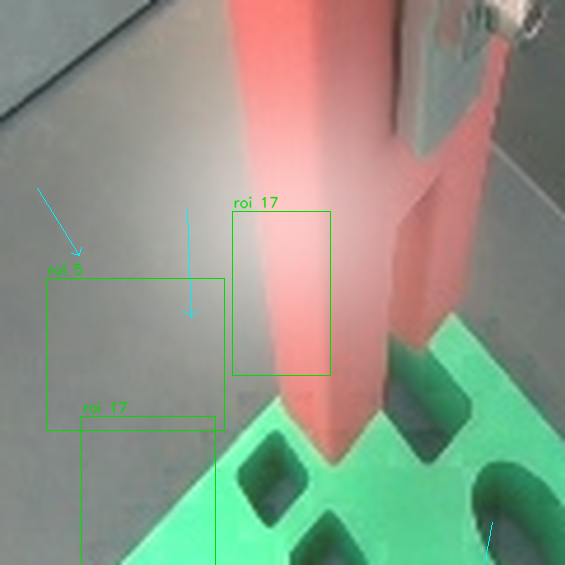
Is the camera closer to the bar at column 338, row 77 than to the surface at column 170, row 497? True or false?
True.
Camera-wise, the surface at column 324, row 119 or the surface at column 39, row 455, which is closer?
The surface at column 324, row 119.
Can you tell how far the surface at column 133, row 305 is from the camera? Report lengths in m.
0.446 meters.
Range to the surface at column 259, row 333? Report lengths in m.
0.433 meters.
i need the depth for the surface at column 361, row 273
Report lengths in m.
0.166 meters.
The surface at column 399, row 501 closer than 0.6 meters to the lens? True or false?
True.
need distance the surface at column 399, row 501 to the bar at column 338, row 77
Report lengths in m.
0.248 meters.
